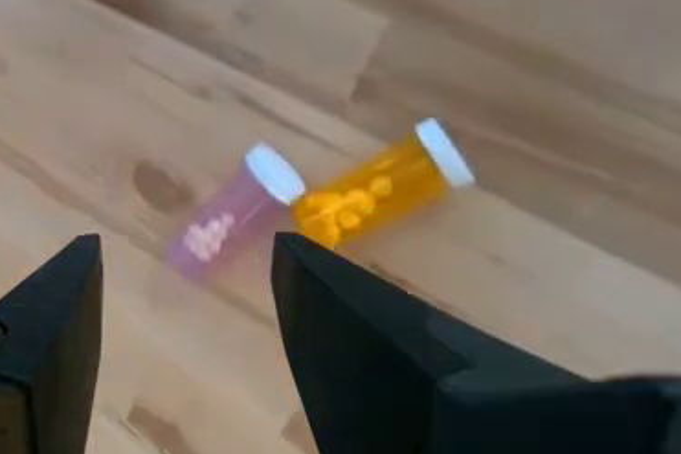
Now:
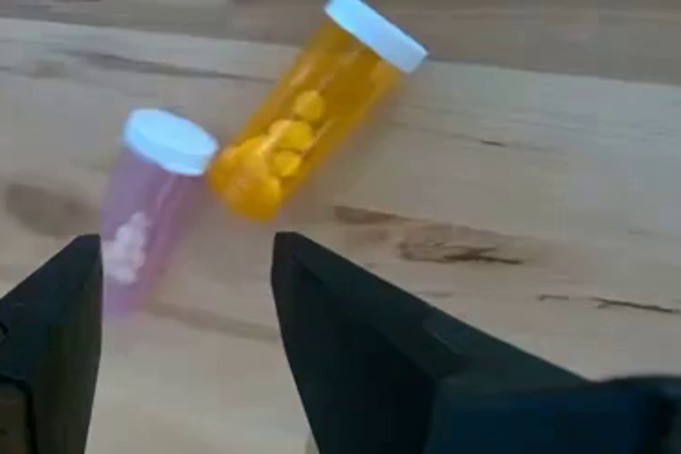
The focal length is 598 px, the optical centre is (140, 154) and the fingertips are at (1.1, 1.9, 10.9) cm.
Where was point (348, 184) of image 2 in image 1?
[388, 250]
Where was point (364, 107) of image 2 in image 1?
[417, 202]
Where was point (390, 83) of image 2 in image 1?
[440, 192]
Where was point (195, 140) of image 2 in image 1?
[292, 181]
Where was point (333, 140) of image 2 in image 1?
[387, 216]
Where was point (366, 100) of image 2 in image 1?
[420, 197]
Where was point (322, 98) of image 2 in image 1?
[391, 185]
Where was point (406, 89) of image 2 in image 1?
[450, 200]
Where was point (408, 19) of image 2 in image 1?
[472, 154]
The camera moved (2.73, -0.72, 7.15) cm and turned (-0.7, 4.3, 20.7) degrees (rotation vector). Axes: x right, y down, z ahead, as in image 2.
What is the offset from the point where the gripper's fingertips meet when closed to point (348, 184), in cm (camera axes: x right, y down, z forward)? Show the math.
Match in image 1: (388, 250)
Lens distortion: small
With the camera's turn undone = (388, 250) rotated by (0.7, -4.3, -20.7) degrees = (353, 157)
Shift in y = 157 − 184 = -27 px
Pixels from centre = 157 − 154 = 3 px
Depth = (focal length × move down − pixels from centre × move ahead) ÷ shift = (598 × (-0.72) − 3 × 7.15) ÷ (-27) = (-430.56 − 21.45) ÷ (-27) = -452.01 ÷ (-27) = 16.7 cm
Right of the camera = (x − centre x) × depth ÷ focal length = (348 − 140) × 16.7 ÷ 598 = 5.8 cm
Down from the camera = (y − centre y) × depth ÷ focal length = (184 − 154) × 16.7 ÷ 598 = 0.8 cm
Offset = (right, down, depth) − fingertips = (5.8, 0.8, 16.7) − (1.1, 1.9, 10.9) = (4.7, -1.1, 5.8) cm
Between the fingers? no
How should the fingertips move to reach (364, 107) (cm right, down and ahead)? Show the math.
Match in image 1: (417, 202)
Lens distortion: small
With the camera's turn undone = (417, 202) rotated by (0.7, -4.3, -20.7) degrees = (363, 103)
Shift in y = 103 − 107 = -4 px, too small to triangulate
Depth by eye ≈ 16.0 cm
Right of the camera = (x − centre x) × depth ÷ focal length = (364 − 140) × 16.0 ÷ 598 = 6.0 cm
Down from the camera = (y − centre y) × depth ÷ focal length = (107 − 154) × 16.0 ÷ 598 = -1.3 cm
Offset = (right, down, depth) − fingertips = (6.0, -1.3, 16.0) − (1.1, 1.9, 10.9) = (4.9, -3.2, 5.1) cm
Between the fingers? no
